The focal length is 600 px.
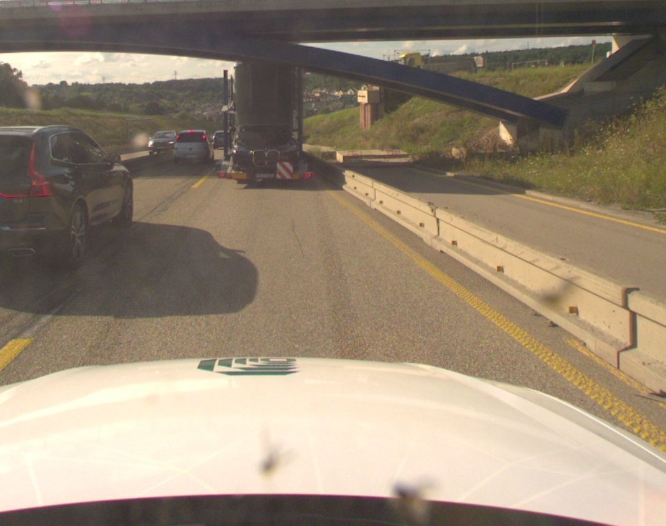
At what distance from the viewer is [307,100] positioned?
15784 mm

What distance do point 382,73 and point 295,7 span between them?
5.74m

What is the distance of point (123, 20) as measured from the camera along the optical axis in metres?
24.9

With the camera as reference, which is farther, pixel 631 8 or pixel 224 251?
pixel 631 8

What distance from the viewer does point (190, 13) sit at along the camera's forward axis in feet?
78.2

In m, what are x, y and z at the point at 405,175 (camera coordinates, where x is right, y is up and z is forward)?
(2.16, 2.74, 19.48)

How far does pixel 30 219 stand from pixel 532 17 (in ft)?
92.2

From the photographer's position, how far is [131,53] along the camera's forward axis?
32.7 metres

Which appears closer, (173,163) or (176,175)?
(176,175)

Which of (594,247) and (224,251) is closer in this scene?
(224,251)

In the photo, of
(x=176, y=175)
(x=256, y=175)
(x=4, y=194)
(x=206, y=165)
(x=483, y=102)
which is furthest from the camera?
(x=483, y=102)

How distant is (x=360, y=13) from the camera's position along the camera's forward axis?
2645 centimetres

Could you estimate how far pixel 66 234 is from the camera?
20.2ft

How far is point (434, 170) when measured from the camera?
2138 centimetres

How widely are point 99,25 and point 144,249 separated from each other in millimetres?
22628

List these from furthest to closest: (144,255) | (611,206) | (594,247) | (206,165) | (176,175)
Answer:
(206,165), (176,175), (611,206), (594,247), (144,255)

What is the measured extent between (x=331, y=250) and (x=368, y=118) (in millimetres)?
55056

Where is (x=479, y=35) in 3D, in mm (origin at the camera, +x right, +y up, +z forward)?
(8000, 12353, 33085)

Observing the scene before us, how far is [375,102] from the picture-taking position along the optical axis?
58.8 metres

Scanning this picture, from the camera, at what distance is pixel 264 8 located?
24.1m

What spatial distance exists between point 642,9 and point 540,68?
50.0 ft

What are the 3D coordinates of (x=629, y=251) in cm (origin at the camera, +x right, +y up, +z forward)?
(346, 21, 799)

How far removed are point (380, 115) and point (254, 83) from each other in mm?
45225
